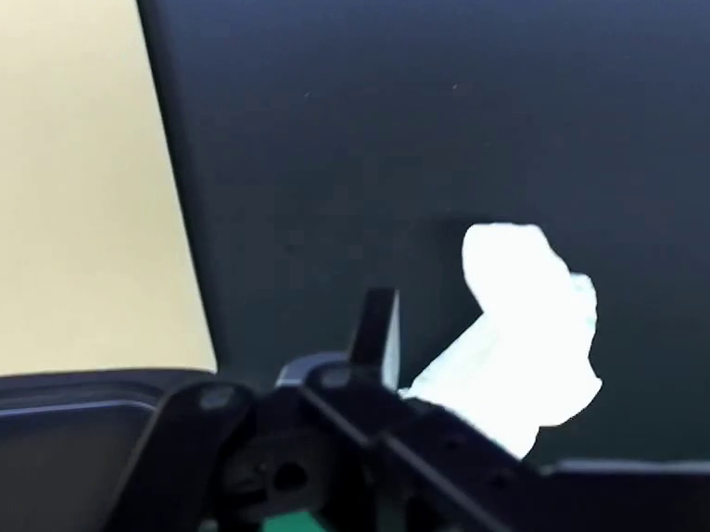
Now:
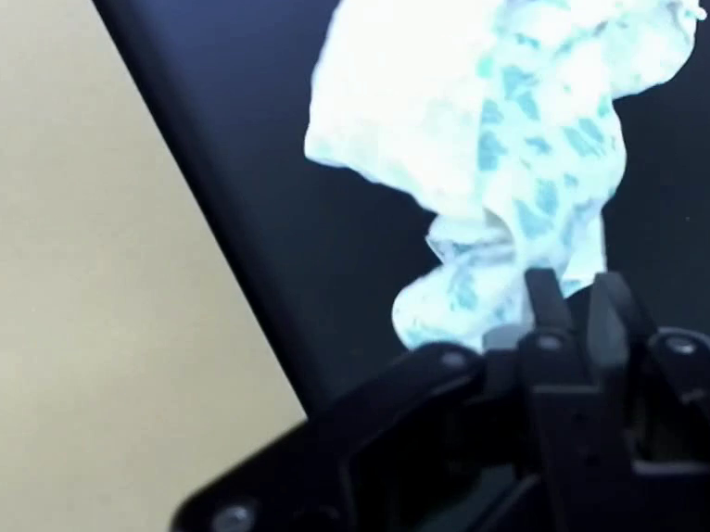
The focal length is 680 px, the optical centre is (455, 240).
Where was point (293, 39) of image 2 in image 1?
[243, 42]
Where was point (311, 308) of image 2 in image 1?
[210, 195]
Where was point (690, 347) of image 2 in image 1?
on the gripper
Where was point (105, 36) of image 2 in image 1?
[133, 8]
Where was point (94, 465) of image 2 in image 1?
[41, 253]
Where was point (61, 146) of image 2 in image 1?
[86, 59]
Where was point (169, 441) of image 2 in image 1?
[96, 251]
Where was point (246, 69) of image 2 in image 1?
[210, 50]
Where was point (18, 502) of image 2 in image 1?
out of view
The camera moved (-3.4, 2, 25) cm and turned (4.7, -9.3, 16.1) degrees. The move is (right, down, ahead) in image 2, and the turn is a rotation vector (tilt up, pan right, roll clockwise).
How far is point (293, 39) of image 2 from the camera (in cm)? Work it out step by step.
In image 1: (243, 42)
Lens distortion: small
Without the rotation = (243, 42) rotated by (-4.7, 9.3, -16.1) degrees = (325, 155)
Disparity in y = 155 − 39 = 116 px
Pixels from centre = 155 − 240 = -85 px
Depth = (focal length × move down − pixels from centre × move ahead) ÷ disparity = (680 × 2 − (-85) × 25) ÷ 116 = (1360 − (-2125)) ÷ 116 = 3485 ÷ 116 = 30.0 cm
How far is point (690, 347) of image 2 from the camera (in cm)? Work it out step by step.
In image 1: it moves with the camera, so can't triangulate
Depth by eye ≈ 12.8 cm
